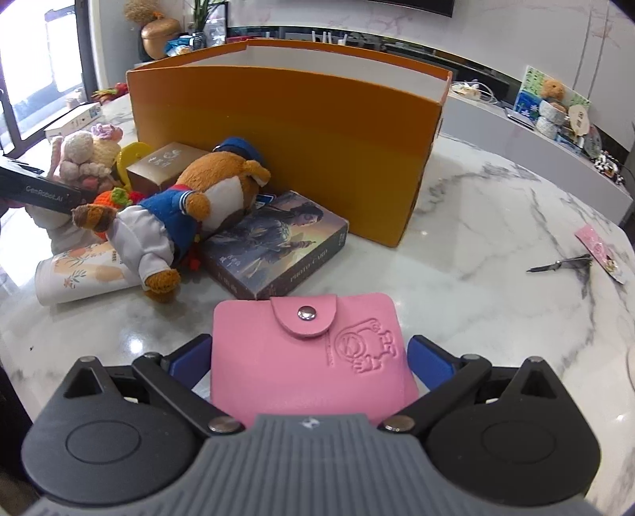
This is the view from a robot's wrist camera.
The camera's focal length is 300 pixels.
| the point at 443,77 camera range | 27.0cm |
| the point at 525,458 camera depth | 3.7cm |
| depth difference (the point at 253,141 farther than the point at 196,302) | 2.8cm |
| larger camera distance the point at 344,195 or the point at 390,82 | the point at 390,82 |
| depth at the point at 157,448 | 4.4cm |
